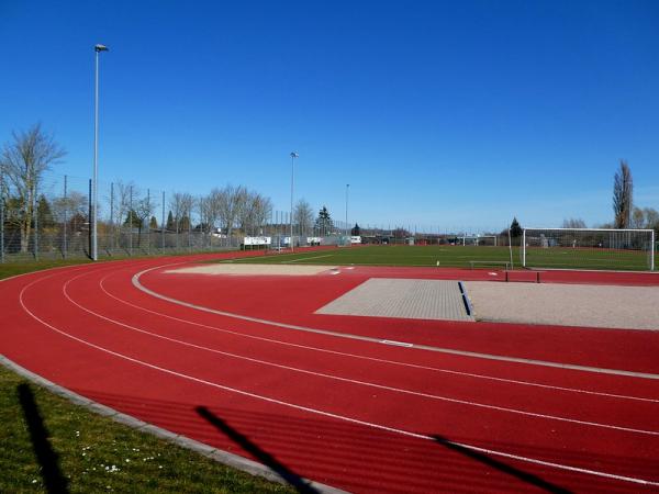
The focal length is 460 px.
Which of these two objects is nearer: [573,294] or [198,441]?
[198,441]

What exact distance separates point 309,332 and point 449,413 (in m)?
5.26

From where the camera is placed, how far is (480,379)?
23.9 feet

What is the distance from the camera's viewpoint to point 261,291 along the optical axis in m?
17.9

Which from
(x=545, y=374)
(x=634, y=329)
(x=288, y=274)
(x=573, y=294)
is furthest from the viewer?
(x=288, y=274)

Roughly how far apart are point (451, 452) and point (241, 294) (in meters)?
13.0

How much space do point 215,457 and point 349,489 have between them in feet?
4.54

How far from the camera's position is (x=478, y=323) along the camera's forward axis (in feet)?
39.4

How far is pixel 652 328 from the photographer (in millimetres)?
11219

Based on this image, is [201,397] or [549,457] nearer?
[549,457]

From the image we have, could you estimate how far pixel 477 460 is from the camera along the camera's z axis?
4594 millimetres

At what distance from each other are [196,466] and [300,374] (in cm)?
323

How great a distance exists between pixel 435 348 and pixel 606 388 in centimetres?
313

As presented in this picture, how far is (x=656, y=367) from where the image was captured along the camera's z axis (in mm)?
8023

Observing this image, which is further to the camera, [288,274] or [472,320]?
[288,274]

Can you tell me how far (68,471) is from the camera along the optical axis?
4.11 meters

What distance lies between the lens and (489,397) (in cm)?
643

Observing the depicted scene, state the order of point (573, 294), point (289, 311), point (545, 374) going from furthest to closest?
point (573, 294), point (289, 311), point (545, 374)

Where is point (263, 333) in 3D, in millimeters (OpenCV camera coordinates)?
(-1526, 1980, 10539)

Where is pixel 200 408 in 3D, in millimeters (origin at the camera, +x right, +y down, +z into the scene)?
(-1684, 2114, 5988)

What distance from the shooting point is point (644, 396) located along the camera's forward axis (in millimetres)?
6527

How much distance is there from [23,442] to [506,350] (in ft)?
26.5

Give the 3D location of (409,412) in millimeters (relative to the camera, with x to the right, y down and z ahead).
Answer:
(1020, 2117, 5879)
